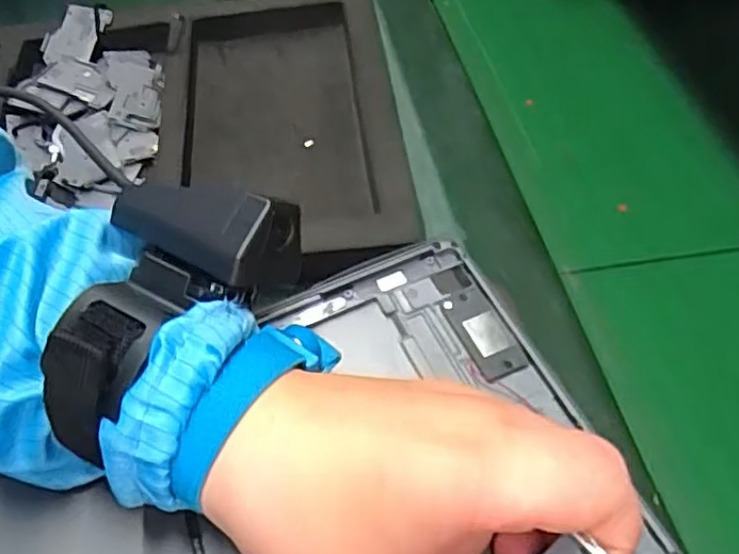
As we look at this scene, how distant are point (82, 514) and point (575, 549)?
164 millimetres

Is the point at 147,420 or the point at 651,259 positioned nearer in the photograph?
the point at 147,420

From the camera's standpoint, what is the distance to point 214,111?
15.98 inches

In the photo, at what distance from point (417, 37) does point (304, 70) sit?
8.1 centimetres

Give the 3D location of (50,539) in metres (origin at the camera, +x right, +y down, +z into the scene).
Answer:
(-0.114, 0.092, 0.239)

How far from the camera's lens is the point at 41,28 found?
0.42 metres

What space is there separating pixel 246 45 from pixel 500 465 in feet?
1.15

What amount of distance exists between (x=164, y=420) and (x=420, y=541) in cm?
7.5

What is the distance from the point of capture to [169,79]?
1.324 ft

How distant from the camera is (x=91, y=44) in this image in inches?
16.54

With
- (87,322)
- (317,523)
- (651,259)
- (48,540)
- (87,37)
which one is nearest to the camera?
(317,523)

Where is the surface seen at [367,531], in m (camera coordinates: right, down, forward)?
(-0.002, 0.063, 0.180)

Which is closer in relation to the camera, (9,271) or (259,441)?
(259,441)

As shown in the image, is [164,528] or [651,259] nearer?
[164,528]

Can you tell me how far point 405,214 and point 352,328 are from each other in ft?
0.26

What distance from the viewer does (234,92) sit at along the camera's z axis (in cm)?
41.6

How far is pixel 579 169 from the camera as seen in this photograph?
0.40 m

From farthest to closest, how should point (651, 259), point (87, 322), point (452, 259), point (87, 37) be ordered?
point (87, 37) → point (651, 259) → point (452, 259) → point (87, 322)

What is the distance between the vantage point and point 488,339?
275 mm

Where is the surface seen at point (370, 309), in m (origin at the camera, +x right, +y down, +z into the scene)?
(-0.002, 0.012, 0.287)

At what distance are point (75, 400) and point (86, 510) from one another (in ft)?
0.21

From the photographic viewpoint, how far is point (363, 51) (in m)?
0.42

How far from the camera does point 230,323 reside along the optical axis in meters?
0.21
